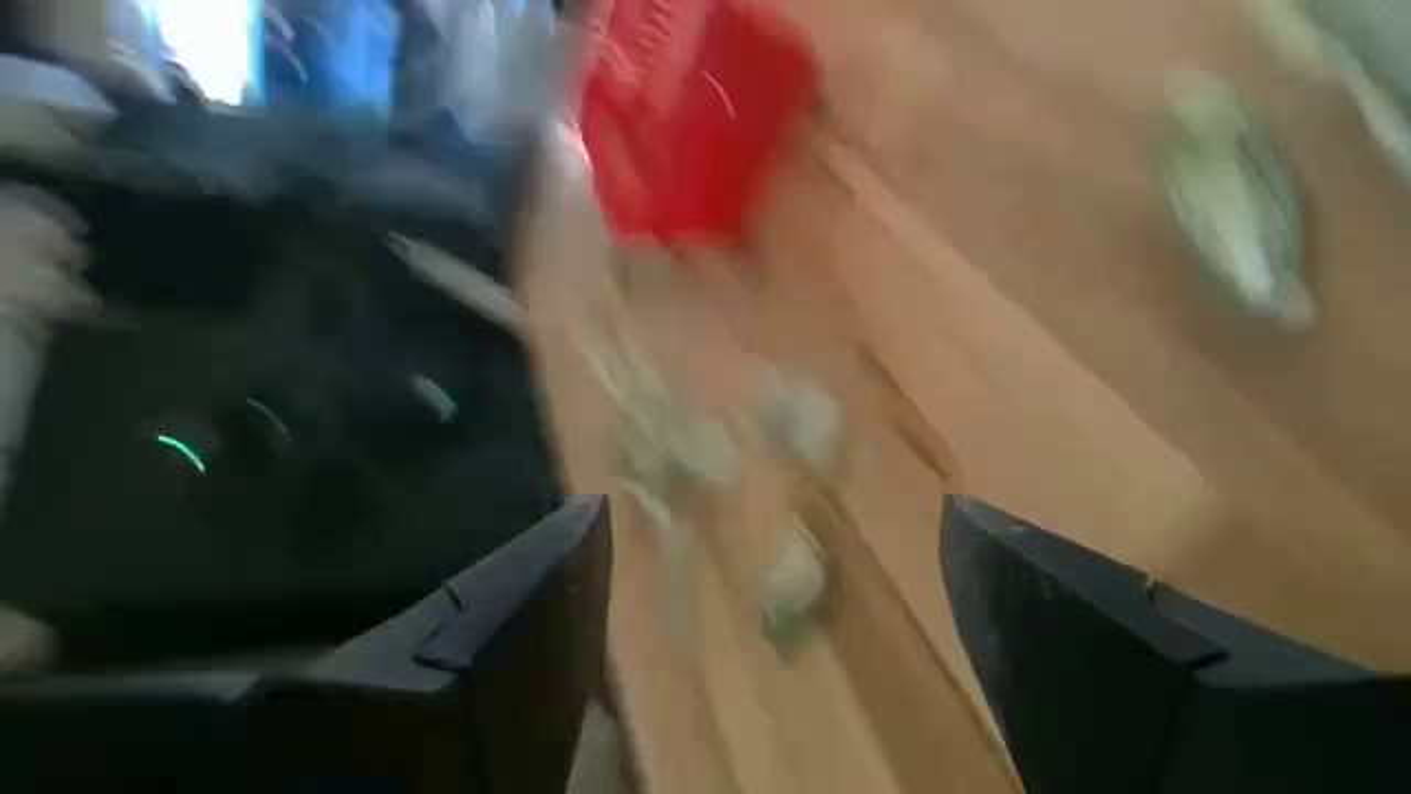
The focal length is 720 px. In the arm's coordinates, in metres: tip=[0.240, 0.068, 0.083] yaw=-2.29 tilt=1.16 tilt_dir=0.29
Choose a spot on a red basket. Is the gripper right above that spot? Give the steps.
Red basket: at (702, 73)
Spot straight below the gripper: (1174, 517)
Gap right in the picture ~ -0.139 m
Gap up in the picture ~ 0.171 m
Picture right, in the arm's axes = (cos(yaw), sin(yaw)) = (cos(-2.29), sin(-2.29)) = (-0.659, -0.752)
Picture up, in the arm's axes = (-sin(yaw), cos(yaw)) = (0.752, -0.659)
Move = gap right * picture right + gap up * picture up = -0.139 * (-0.659, -0.752) + 0.171 * (0.752, -0.659) = (0.220, -0.008) m
New position = tip + move = (0.240, 0.068) + (0.220, -0.008) = (0.460, 0.060) m
Distance to move = sqrt(0.220**2 + (-0.008)**2) = 0.220 m
Lined up (within 0.02 m)? 0.220 >= 0.02, so no
